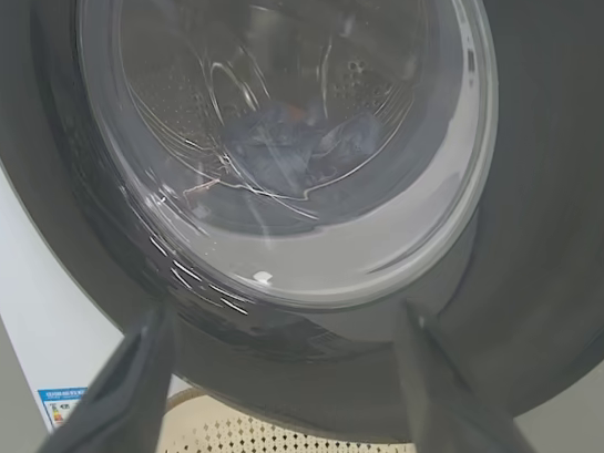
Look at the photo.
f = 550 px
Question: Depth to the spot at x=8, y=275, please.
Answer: 49.4 cm

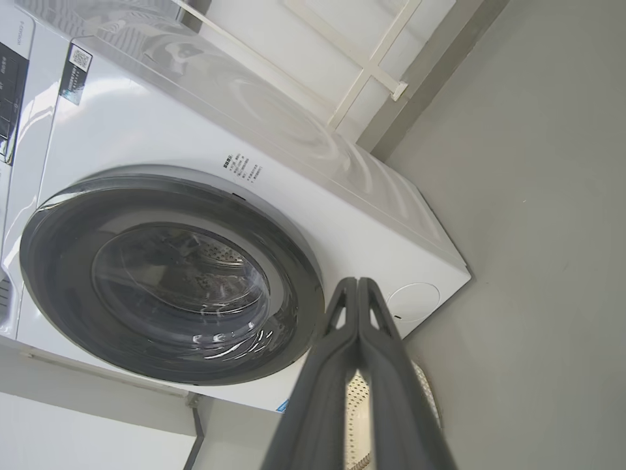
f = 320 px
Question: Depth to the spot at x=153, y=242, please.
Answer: 52.0 cm

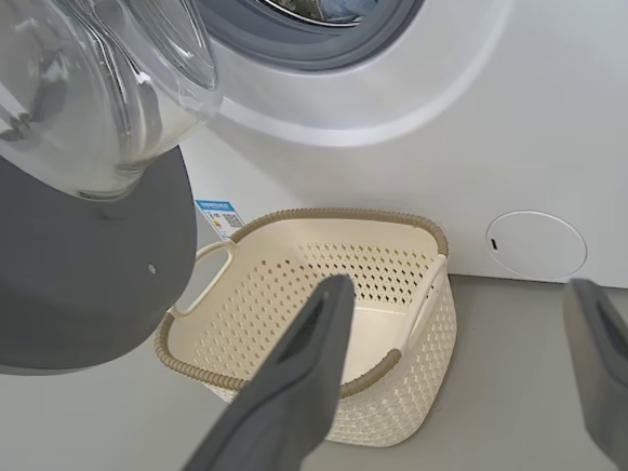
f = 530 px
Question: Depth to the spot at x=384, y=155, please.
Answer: 51.9 cm

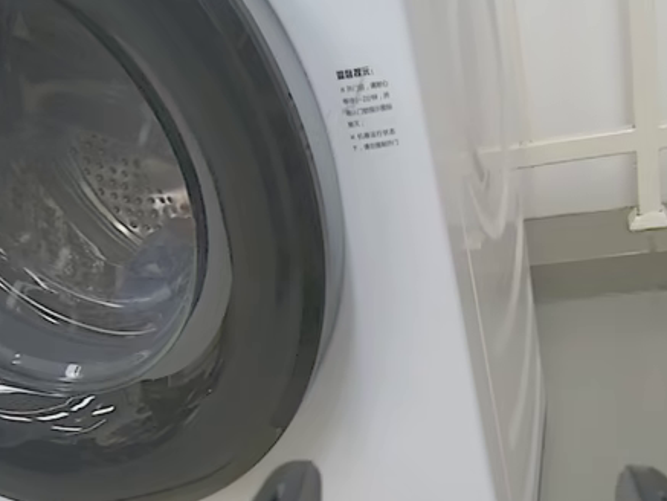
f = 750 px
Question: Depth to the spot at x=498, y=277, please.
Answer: 59.9 cm

